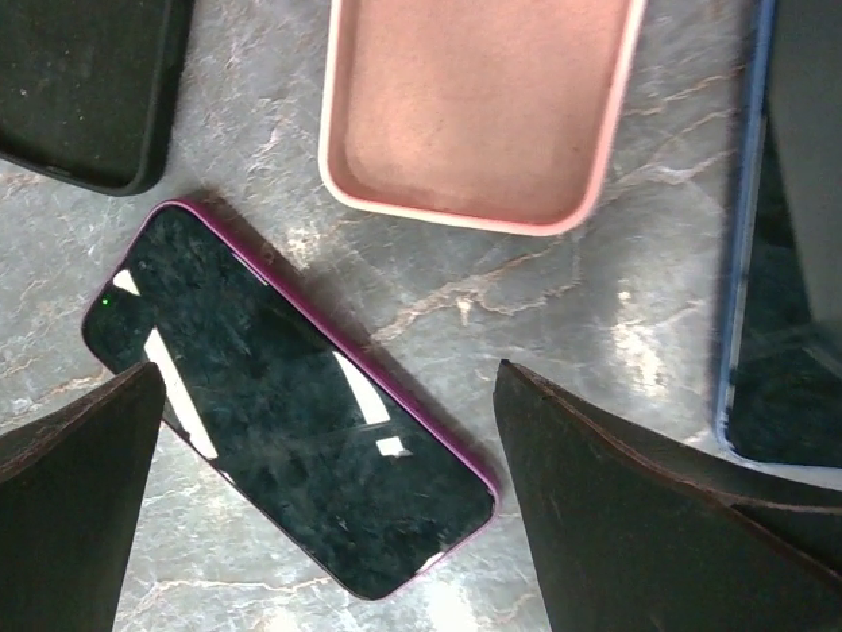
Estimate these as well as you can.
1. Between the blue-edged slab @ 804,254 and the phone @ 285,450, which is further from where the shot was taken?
I think the phone.
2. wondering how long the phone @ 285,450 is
I'd guess 14.5 cm.
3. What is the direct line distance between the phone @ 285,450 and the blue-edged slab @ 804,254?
Roughly 15.6 cm.
